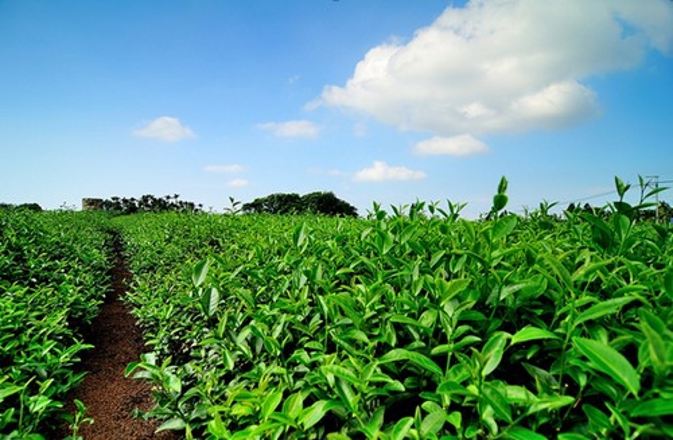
What depth does the camera see the green tea leaf at [610, 362] at, in inches? Leave out the unit. 17.8
How far is the spot at [606, 225] from where the picture was taken, in inches? Leave out the unit. 20.0
What's the z-distance of the spot at [292, 327] from the camera, in inches? Leave out the unit. 20.9
